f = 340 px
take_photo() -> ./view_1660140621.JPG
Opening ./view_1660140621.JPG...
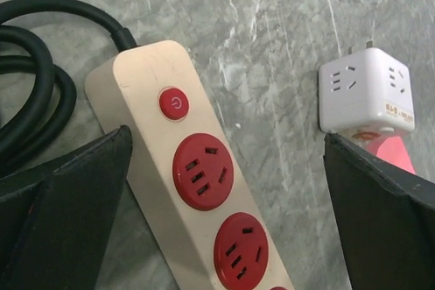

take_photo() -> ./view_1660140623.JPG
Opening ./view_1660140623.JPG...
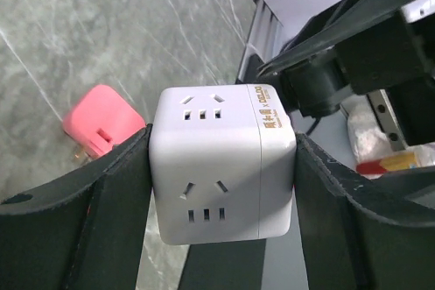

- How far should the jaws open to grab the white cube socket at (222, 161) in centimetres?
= 5.5
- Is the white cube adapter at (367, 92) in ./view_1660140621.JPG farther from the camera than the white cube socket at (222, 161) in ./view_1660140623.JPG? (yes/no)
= Yes
